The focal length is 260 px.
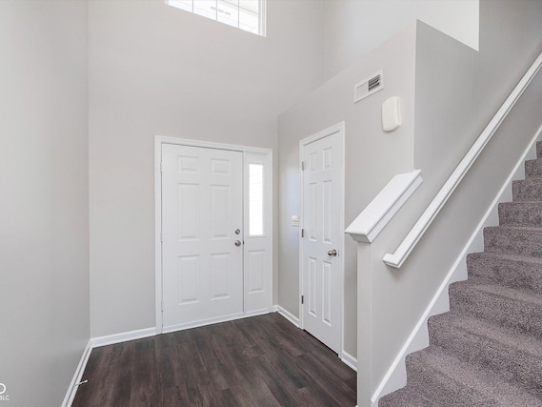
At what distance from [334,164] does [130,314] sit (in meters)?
2.67

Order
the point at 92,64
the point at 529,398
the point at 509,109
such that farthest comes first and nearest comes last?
the point at 92,64, the point at 509,109, the point at 529,398

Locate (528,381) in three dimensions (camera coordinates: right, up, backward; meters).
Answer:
(1.32, -0.91, -1.29)

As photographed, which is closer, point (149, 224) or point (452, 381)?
point (452, 381)

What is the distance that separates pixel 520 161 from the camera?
94.2 inches

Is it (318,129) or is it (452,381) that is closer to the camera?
(452,381)

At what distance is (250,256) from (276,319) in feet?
2.79

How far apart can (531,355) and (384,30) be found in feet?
10.5

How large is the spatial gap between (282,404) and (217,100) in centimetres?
315

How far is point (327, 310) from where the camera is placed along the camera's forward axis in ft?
8.40

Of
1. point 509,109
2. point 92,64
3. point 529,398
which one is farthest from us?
point 92,64

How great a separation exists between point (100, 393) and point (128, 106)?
264cm

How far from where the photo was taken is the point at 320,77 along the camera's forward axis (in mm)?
3895

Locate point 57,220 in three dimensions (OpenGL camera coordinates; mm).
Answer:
(-1408, -113, -1718)

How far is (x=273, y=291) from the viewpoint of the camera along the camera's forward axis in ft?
11.5

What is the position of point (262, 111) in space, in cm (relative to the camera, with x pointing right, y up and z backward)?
(-11, 124, -348)

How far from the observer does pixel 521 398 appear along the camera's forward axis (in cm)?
124

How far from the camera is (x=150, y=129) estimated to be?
289 cm

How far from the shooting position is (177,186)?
9.85 ft

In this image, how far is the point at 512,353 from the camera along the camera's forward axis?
1.36 m

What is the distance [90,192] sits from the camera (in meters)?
2.62

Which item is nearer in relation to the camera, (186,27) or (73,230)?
(73,230)

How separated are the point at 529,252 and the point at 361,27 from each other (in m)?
3.00
